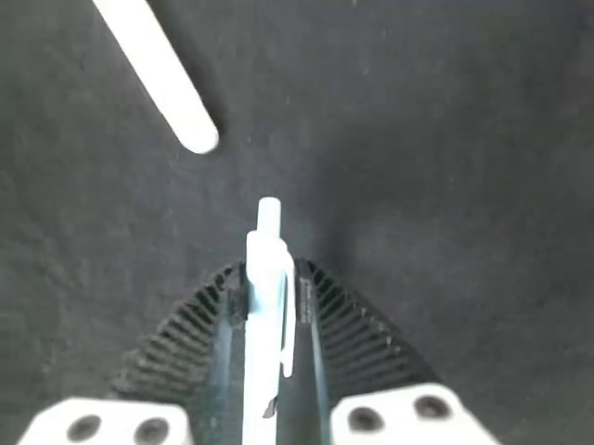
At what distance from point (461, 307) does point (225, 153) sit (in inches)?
4.11

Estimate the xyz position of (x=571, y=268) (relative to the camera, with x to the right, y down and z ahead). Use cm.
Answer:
(10.2, 1.8, 15.4)

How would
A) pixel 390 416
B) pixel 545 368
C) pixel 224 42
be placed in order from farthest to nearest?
pixel 545 368
pixel 224 42
pixel 390 416

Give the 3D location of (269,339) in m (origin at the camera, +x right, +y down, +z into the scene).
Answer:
(-0.007, 0.037, 0.129)

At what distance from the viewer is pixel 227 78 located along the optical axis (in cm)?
13.2

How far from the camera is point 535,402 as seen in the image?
175mm

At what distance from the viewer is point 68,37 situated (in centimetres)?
12.9

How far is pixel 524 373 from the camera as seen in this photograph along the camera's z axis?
0.170 metres

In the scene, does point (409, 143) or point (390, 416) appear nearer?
point (390, 416)

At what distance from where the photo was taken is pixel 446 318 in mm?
162

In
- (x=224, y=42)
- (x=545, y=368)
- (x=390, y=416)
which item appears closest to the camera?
(x=390, y=416)

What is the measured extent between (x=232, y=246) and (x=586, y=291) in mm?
132

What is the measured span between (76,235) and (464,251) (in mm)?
140

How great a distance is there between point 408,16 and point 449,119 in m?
0.034

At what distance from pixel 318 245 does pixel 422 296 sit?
4.5 centimetres

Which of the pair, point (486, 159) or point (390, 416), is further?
point (486, 159)

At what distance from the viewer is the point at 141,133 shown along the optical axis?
0.457 feet

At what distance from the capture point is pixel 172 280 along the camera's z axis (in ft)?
0.518

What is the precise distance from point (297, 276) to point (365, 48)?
0.237 ft

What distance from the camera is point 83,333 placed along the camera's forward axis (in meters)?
0.166

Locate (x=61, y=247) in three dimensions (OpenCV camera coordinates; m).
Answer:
(-0.084, 0.011, 0.154)

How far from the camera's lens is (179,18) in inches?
4.98
